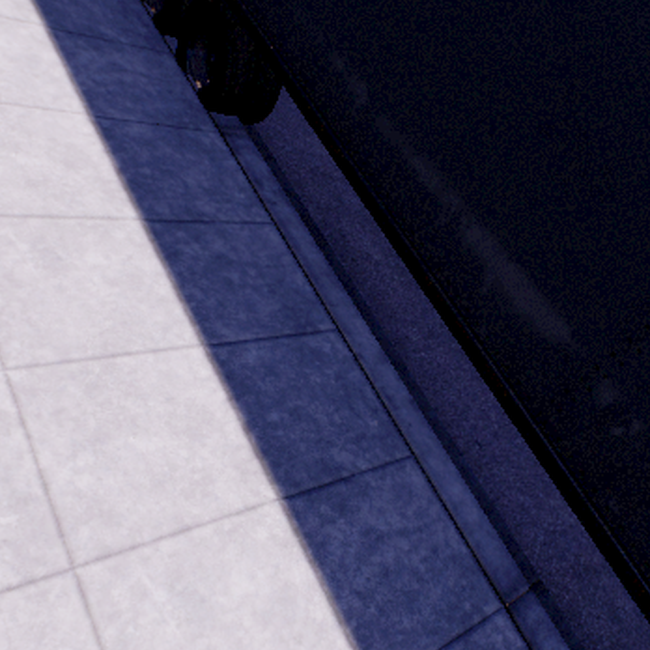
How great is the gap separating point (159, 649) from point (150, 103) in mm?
4872

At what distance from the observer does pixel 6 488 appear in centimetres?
308

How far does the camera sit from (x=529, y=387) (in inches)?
144

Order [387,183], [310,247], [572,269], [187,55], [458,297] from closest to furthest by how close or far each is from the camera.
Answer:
[572,269] → [458,297] → [387,183] → [310,247] → [187,55]

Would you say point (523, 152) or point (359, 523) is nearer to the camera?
point (523, 152)

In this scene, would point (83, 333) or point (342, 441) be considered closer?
point (83, 333)

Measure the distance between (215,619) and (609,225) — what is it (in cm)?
299

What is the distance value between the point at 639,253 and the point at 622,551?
168 cm

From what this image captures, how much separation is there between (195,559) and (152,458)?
26.1 inches

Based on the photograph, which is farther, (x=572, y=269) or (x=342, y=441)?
(x=342, y=441)

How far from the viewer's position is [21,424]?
11.0 feet

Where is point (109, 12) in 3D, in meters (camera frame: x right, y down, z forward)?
(-2.20, -3.17, 6.74)

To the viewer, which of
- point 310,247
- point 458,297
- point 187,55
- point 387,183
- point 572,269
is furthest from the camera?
point 187,55

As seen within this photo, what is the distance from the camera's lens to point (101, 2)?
6.79m

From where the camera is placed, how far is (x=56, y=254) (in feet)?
14.0

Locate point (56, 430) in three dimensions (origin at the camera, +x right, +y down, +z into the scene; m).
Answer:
(-1.51, 0.62, 3.40)

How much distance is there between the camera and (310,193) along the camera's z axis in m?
6.78

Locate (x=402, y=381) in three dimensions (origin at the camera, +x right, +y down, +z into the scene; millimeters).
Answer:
(660, 500, 4958)

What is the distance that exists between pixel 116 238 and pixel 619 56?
3446 mm

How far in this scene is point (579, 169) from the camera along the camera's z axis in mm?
3341

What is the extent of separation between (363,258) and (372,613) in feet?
12.6

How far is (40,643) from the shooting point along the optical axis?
2.67m

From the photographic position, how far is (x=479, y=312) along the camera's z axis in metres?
3.93
